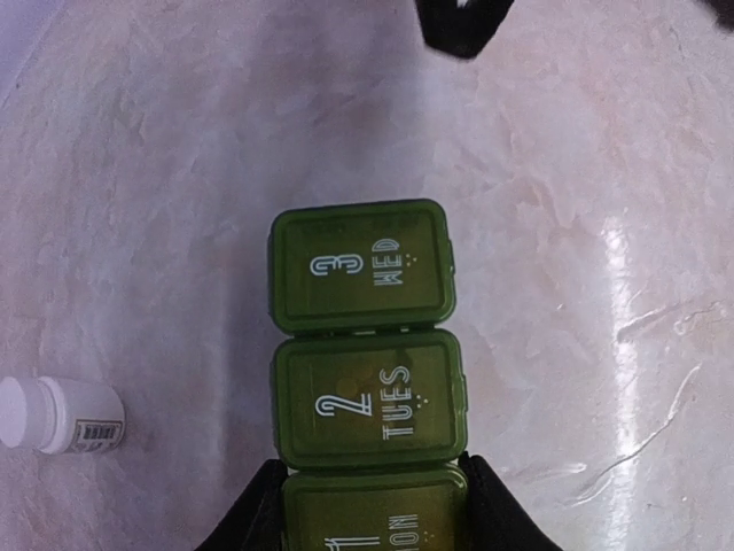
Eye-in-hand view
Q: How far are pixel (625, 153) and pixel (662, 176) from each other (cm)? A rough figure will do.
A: 2 cm.
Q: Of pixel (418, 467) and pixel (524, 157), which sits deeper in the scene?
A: Pixel (524, 157).
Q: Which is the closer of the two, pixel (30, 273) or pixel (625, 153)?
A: Pixel (625, 153).
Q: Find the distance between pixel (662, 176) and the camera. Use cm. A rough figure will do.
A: 15 cm.
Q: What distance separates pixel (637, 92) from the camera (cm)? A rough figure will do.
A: 17 cm.
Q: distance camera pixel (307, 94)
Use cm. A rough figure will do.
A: 20 cm.
